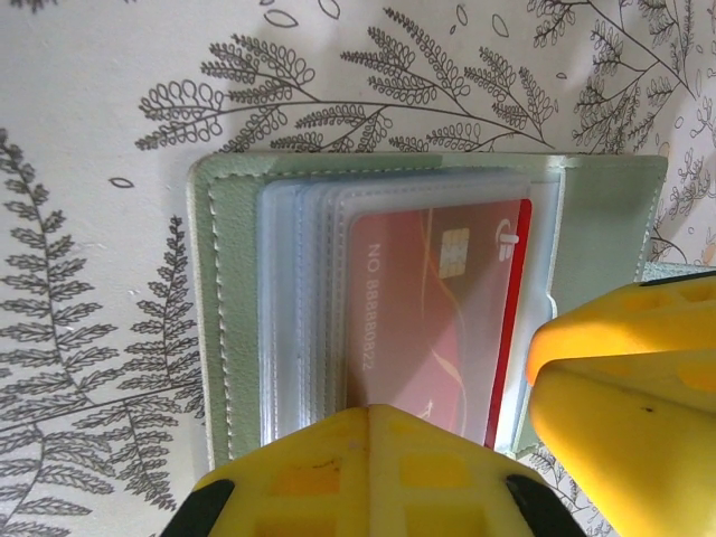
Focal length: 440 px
Right or left: which direction should I push the open card holder at (229, 324) to close its gap with the photo's centre line?
Right

Someone sees this photo reflected in a mirror. Which half, right or left, should they look at to find the part of the open card holder at (229, 324)?
Right

